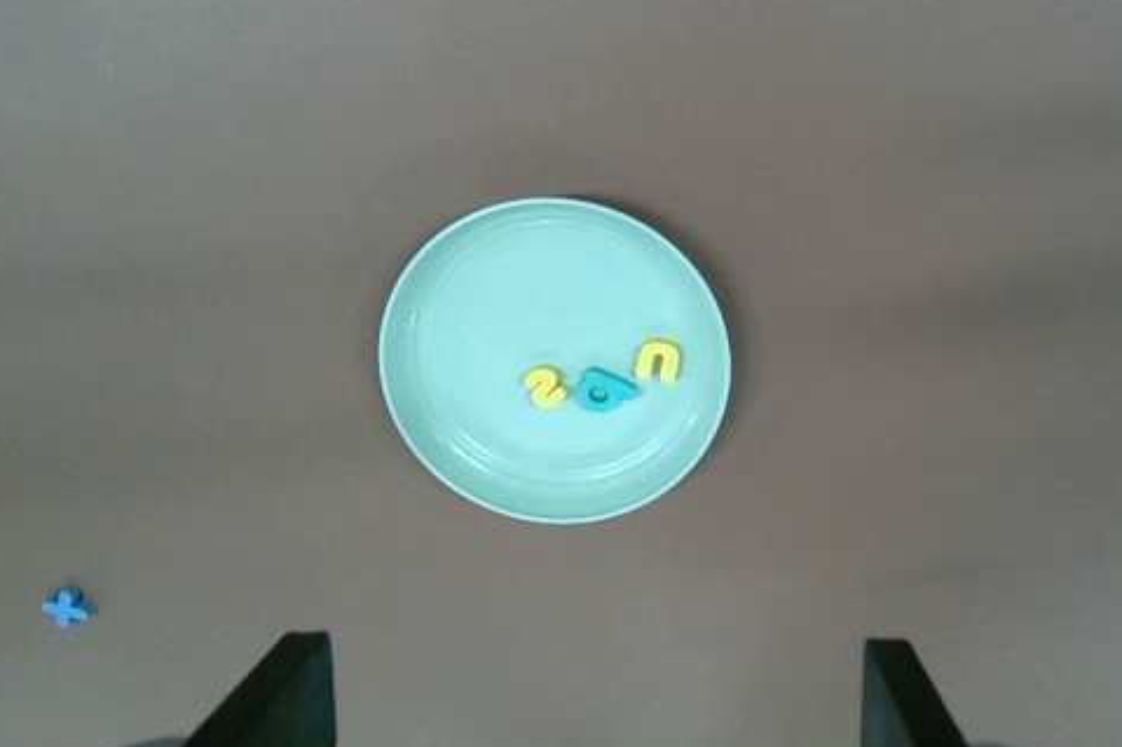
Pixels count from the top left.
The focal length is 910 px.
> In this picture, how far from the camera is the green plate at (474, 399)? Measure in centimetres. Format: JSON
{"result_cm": 54.3}
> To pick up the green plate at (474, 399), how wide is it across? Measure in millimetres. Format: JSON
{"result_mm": 200}
